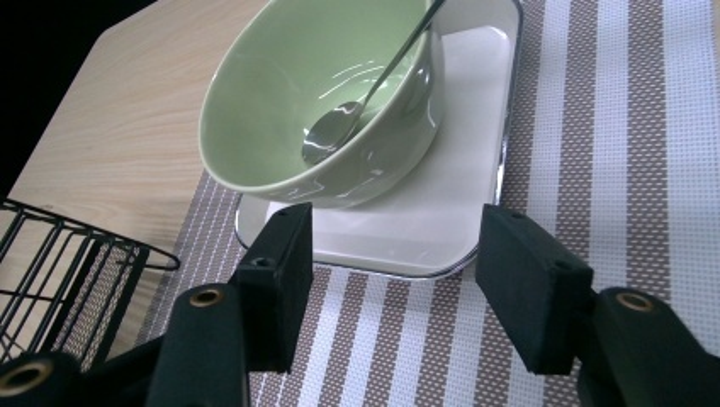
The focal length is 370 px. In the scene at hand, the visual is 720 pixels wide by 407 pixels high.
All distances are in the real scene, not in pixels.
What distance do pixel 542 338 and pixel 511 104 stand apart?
11.6 cm

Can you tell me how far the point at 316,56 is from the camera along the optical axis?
0.20 m

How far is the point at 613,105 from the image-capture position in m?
0.15

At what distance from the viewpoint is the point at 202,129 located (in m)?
0.18

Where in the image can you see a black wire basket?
(68,272)

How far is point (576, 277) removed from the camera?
67mm

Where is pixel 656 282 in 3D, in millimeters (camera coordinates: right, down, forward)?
(98, 26, 121)

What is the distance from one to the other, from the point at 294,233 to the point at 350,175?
0.06 m

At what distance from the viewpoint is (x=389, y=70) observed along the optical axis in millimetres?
195

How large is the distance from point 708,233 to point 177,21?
1.818 feet

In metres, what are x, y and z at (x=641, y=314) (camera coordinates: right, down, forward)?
(0.047, 0.019, 0.062)

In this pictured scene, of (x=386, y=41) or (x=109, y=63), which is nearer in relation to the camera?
(x=386, y=41)

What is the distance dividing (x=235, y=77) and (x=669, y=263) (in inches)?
7.95

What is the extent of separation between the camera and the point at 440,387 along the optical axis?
14.3cm

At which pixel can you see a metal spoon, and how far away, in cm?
(340, 122), 20.6 cm

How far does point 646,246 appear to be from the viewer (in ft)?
0.41

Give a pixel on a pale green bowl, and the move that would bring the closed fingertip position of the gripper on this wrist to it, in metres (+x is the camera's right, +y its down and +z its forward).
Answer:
(323,102), offset (-0.030, -0.065, 0.101)

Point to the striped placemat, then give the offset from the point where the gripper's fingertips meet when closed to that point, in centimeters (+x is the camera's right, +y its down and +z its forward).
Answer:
(646, 153), offset (9.8, -2.5, 2.4)

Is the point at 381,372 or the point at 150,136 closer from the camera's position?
the point at 381,372

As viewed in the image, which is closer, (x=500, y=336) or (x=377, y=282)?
(x=500, y=336)

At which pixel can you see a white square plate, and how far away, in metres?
(459, 195), 0.167 metres

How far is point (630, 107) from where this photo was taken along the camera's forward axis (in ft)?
0.48
